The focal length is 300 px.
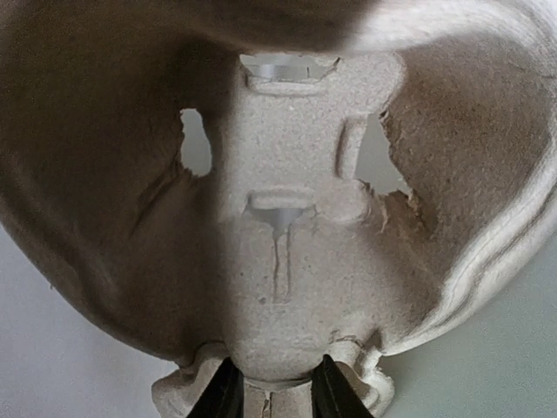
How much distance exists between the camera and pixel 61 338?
1.047ft

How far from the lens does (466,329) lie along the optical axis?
217 millimetres

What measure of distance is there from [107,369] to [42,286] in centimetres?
14.1

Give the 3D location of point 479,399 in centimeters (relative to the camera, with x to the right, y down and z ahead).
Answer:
(25.2, 22.8, 24.9)

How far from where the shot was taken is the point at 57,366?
357 mm

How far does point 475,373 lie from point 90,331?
17.47 inches

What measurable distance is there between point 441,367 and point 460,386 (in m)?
0.055

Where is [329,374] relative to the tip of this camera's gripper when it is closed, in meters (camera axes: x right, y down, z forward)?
(0.014, -0.008, -0.017)

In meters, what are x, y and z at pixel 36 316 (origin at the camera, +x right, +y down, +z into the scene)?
(-0.333, 0.151, 0.315)

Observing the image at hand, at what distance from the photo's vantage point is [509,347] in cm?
21.9

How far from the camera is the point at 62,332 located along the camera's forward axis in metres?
0.313

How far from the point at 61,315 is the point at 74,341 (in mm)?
45

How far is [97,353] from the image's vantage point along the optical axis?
0.311m

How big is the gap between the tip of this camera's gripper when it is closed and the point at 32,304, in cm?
40.1

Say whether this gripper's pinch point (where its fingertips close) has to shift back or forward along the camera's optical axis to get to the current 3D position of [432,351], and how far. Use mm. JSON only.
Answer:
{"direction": "forward", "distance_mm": 138}

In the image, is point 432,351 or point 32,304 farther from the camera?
point 32,304

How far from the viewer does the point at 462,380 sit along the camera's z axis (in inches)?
9.45

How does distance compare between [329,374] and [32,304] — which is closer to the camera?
[329,374]

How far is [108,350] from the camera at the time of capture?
0.991 feet

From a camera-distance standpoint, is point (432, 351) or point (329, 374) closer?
point (329, 374)

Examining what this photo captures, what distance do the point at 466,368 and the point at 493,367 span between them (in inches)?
1.59

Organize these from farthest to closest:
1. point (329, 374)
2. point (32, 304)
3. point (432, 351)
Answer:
point (32, 304) > point (432, 351) > point (329, 374)

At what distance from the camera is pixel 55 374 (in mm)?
372

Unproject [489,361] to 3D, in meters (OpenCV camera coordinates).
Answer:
(0.230, 0.160, 0.228)

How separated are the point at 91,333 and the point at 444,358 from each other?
15.41 inches

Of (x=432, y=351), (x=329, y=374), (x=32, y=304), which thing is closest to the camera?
(x=329, y=374)
